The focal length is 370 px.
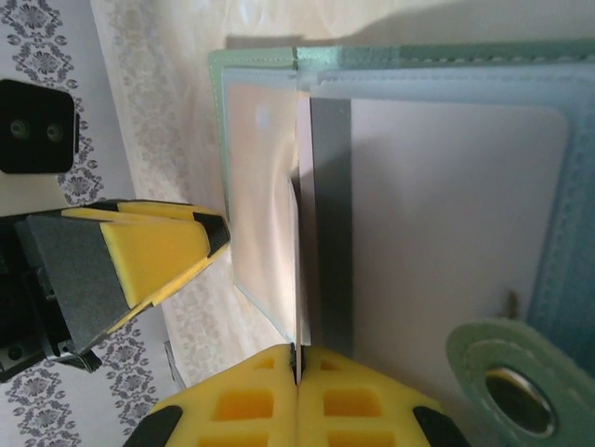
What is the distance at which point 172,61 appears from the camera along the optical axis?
0.220 m

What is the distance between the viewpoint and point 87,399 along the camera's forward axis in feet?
2.024

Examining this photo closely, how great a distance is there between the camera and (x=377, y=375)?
0.073 metres

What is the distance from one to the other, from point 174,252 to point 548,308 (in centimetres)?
12.9

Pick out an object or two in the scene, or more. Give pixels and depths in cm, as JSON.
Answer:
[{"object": "credit card", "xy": [437, 214], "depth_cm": 7.3}]

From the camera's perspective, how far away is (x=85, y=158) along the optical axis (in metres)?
0.563

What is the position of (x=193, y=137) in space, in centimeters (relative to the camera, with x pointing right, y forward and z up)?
(-6.2, 21.8, 5.4)

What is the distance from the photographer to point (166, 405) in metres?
0.064

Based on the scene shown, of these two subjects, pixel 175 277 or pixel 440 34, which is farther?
pixel 175 277

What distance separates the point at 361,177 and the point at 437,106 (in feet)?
0.080

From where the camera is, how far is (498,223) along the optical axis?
0.215 ft

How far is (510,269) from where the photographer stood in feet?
0.213

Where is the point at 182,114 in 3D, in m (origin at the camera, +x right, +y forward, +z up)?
(-0.072, 0.227, 0.071)

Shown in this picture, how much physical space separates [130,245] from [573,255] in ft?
0.451

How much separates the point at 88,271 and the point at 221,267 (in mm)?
95

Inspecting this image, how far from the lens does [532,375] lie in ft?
0.197

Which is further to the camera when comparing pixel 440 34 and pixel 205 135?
pixel 205 135

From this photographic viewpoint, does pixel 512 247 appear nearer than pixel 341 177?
Yes
